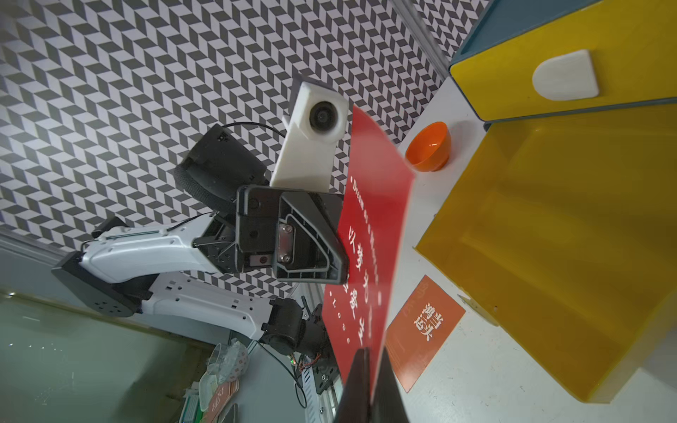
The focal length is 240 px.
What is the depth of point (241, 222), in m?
0.183
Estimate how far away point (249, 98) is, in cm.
61.2
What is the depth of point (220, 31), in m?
0.549
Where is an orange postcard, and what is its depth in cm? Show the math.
Position in the image: (428, 316)
Edge pixels: (394, 318), (438, 349)
Apparent size = √((438 − 394)² + (349 − 318)²) = 54 px
Actual size ≈ 8.3 cm
Depth = focal length × actual size ÷ apparent size = 240 × 8.3 ÷ 54 = 36.9 cm
